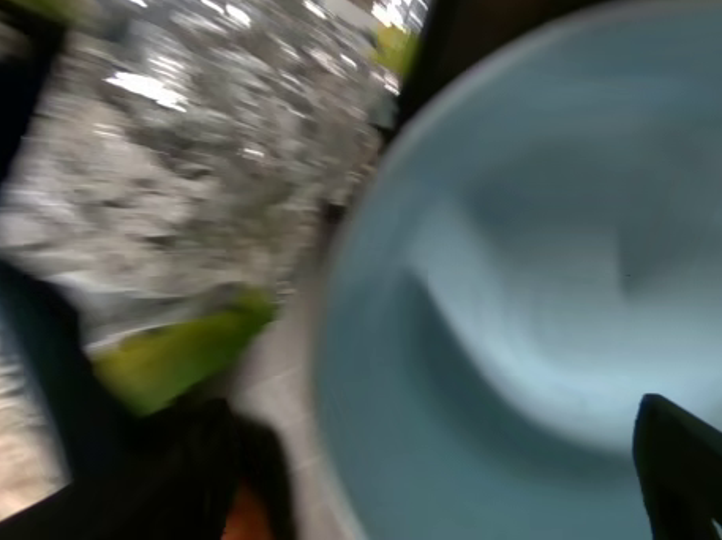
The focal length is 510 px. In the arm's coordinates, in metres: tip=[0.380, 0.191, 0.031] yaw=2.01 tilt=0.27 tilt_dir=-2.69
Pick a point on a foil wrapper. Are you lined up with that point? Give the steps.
Foil wrapper: at (201, 131)
Where the gripper would land: (423, 366)
Error right in the picture ≈ -0.044 m
Error up in the picture ≈ 0.057 m
Picture right, in the arm's axes = (cos(yaw), sin(yaw)) = (cos(2.01), sin(2.01)) = (-0.425, 0.905)
Picture up, in the arm's axes = (-sin(yaw), cos(yaw)) = (-0.905, -0.425)
Move = error right × picture right + error up × picture up = -0.044 × (-0.425, 0.905) + 0.057 × (-0.905, -0.425) = (-0.033, -0.064) m
New position = tip + move = (0.380, 0.191) + (-0.033, -0.064) = (0.347, 0.127) m
Length of the move = √((-0.033)² + (-0.064)²) = 0.072 m
Lined up (within 0.02 m)? 0.072 ≥ 0.02, so no
